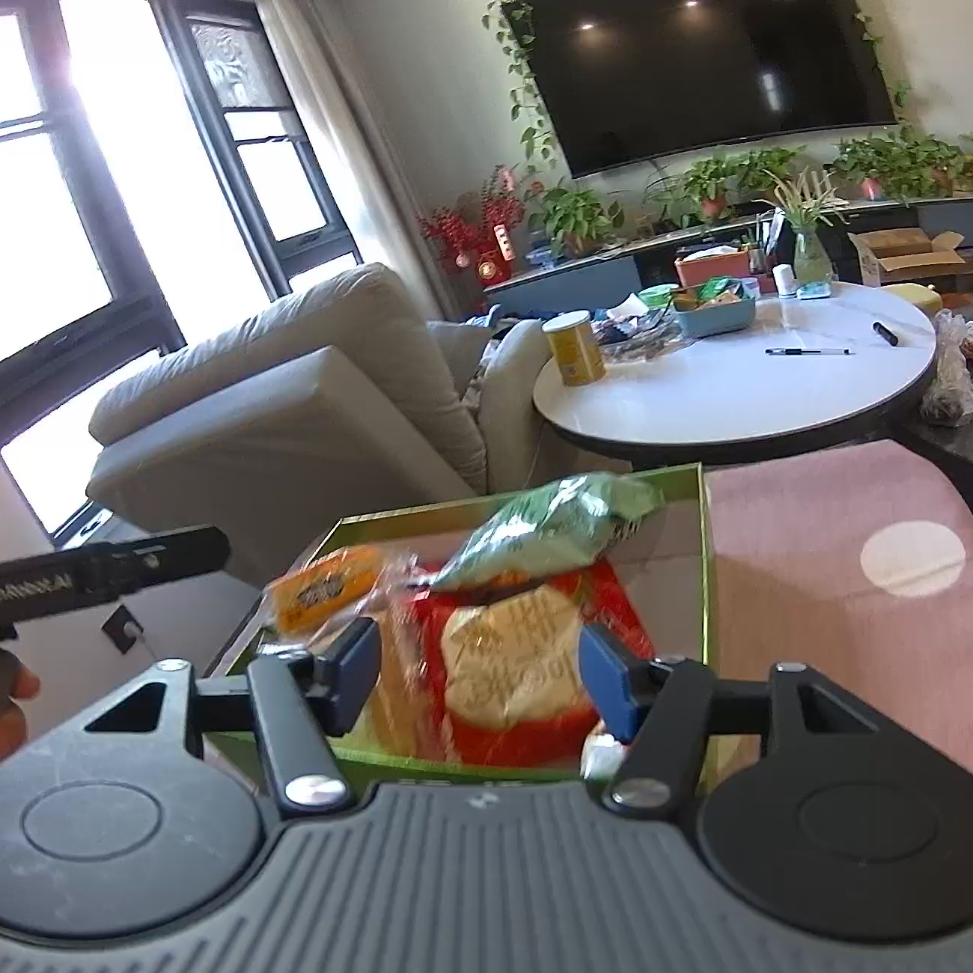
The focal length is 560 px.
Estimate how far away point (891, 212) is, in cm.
163.9
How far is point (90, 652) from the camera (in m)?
0.94
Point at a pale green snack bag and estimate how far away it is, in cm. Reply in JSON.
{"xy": [554, 528], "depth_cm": 29.0}
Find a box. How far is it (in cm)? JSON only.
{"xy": [662, 566], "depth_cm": 35.4}
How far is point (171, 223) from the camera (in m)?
1.44
